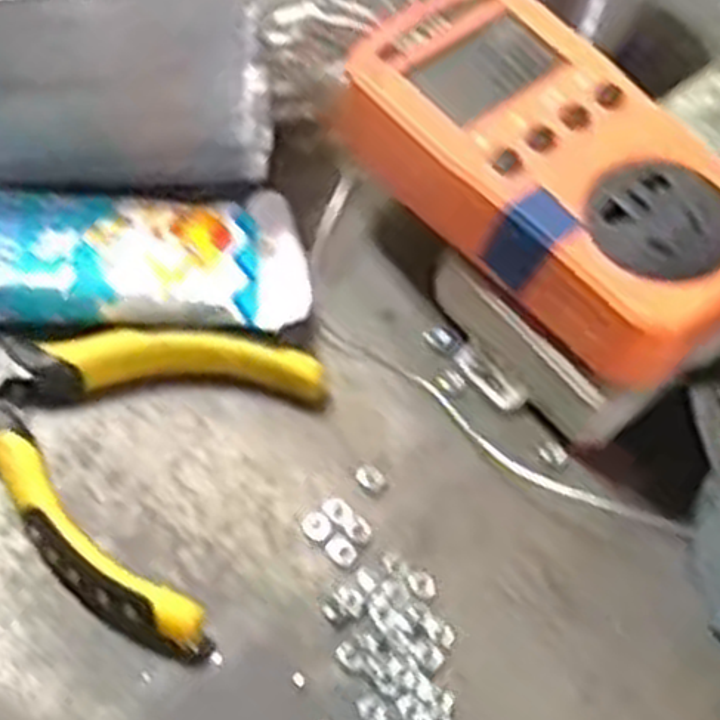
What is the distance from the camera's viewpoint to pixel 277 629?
0.315m

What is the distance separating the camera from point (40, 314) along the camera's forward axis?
1.135 feet

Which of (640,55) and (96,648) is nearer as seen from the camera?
(96,648)

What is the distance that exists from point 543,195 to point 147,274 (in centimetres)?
12.0

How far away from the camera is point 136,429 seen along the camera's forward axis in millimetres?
345

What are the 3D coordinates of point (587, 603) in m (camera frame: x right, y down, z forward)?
(0.065, 0.070, 0.329)

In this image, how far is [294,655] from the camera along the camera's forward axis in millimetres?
311

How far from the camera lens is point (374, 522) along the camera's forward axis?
0.333m

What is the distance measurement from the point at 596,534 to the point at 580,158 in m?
0.109

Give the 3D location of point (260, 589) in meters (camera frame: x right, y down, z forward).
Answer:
(-0.028, 0.065, 0.320)

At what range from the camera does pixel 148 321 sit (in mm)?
349

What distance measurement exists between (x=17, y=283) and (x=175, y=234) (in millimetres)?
51

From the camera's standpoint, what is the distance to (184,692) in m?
0.303

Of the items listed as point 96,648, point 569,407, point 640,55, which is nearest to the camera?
point 96,648

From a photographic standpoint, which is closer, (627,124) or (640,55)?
(627,124)

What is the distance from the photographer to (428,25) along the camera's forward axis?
352 millimetres

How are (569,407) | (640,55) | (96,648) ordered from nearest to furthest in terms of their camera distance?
(96,648), (569,407), (640,55)

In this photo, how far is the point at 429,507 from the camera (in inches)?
13.32

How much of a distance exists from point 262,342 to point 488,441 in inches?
2.99

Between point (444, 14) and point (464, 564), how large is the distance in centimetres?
16.7

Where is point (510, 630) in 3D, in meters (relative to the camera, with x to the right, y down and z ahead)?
(0.043, 0.077, 0.322)

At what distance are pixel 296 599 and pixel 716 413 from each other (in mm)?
131
